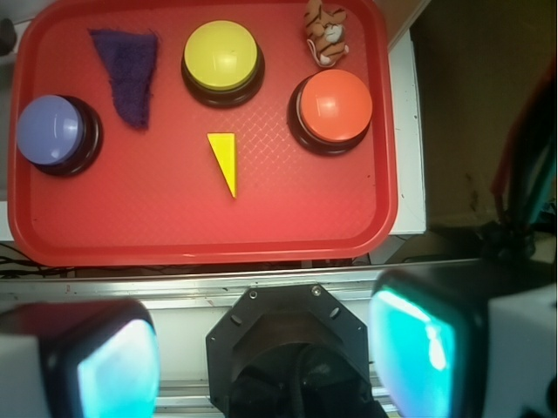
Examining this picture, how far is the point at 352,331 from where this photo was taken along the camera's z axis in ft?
0.838

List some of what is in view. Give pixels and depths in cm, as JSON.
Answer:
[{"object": "metal rail", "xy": [209, 283], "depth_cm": 28.3}]

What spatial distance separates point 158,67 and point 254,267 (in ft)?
0.785

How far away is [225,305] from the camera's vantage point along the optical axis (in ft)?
0.939

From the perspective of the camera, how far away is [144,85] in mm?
295

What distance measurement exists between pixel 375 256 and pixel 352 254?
32 millimetres

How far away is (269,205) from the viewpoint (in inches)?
11.97

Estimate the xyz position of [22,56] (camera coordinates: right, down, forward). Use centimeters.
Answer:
(-27.3, -17.7, 28.9)

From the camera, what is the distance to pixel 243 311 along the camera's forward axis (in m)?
0.260

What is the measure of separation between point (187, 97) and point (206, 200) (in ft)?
0.372

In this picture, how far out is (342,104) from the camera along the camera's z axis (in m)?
0.276

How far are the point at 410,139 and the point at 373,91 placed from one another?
2.72 inches

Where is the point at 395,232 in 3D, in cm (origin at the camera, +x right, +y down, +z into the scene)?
(14.3, 2.2, 31.2)

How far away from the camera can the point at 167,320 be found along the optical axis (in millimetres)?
289

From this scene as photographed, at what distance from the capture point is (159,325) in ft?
0.947
